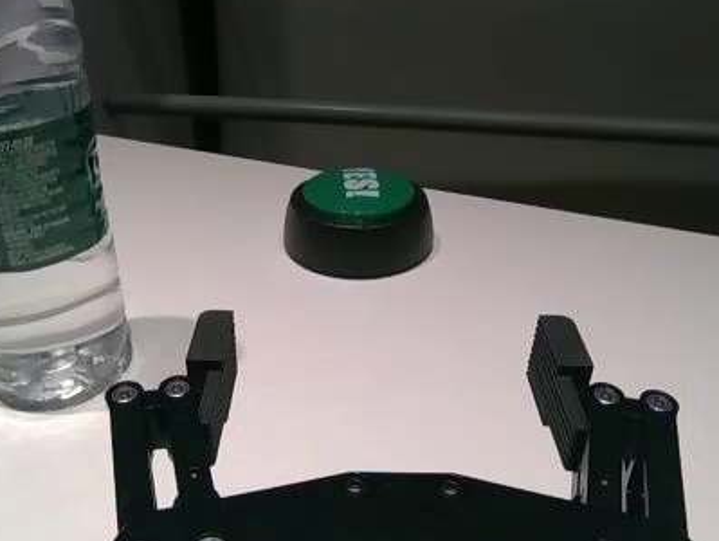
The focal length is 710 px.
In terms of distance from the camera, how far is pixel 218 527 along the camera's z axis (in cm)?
10.7

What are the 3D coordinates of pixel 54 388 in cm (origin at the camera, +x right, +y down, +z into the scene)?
(-11.9, 4.6, 27.5)

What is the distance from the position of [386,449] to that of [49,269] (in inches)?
5.47

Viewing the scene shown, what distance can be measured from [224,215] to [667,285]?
25.2 centimetres

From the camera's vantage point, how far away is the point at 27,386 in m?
0.27

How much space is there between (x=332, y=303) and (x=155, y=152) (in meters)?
0.24

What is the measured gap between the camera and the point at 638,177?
85.8 centimetres

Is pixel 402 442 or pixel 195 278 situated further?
pixel 195 278

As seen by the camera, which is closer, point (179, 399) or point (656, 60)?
point (179, 399)

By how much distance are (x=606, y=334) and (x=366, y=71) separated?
1.992 ft

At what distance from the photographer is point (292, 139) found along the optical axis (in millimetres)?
937

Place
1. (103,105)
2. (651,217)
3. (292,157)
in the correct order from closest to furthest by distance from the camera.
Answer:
1. (103,105)
2. (651,217)
3. (292,157)

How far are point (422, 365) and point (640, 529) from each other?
0.20 m

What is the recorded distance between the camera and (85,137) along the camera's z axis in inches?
9.70

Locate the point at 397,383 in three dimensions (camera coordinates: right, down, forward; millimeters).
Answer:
(16, 47, 299)

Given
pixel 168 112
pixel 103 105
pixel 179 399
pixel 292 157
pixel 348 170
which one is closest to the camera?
pixel 179 399

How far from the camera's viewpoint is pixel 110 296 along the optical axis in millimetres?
281

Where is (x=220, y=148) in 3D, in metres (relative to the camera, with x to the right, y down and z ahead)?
(-0.191, -0.168, 0.968)

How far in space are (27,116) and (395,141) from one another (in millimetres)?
707

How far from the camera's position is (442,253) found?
0.39 m

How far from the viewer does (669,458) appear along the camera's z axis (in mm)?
134

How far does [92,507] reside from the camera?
0.24m

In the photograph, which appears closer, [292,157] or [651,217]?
[651,217]
